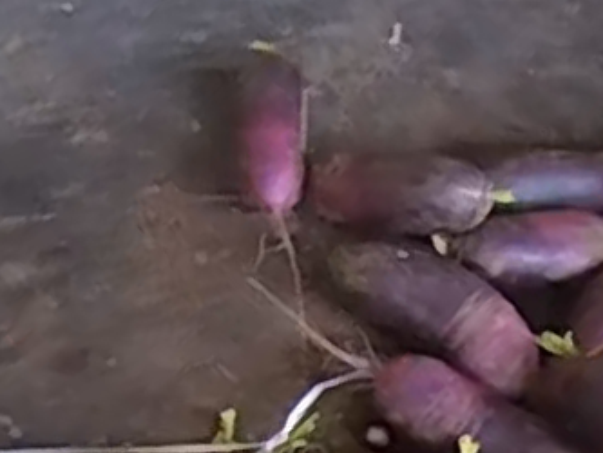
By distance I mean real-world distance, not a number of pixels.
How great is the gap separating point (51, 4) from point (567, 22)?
0.435 metres

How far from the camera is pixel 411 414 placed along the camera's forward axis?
704 mm

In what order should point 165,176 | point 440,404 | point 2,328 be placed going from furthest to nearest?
point 165,176 → point 2,328 → point 440,404

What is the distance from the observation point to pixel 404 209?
2.514 feet

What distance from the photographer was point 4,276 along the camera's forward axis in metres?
0.795

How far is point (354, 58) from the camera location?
36.30 inches

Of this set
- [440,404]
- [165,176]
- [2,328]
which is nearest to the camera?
[440,404]

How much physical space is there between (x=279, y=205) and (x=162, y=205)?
95 millimetres

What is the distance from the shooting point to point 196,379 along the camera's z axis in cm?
76.1

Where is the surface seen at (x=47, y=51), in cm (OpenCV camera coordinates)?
(-20.2, -13.9, 90.2)

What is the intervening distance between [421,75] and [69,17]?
29.0 centimetres

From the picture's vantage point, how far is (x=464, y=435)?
696mm

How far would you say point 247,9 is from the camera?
93.6 cm

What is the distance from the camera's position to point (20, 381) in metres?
0.754

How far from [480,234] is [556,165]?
0.079 meters

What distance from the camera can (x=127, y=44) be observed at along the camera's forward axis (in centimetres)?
91.3

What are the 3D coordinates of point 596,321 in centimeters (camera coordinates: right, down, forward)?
(19.4, 6.2, 74.1)

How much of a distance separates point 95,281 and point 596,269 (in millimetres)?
350

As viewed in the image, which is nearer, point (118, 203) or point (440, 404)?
point (440, 404)

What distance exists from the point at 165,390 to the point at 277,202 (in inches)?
6.04

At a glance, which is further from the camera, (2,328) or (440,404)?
(2,328)

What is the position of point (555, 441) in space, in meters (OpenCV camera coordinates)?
(0.155, 0.131, 0.691)
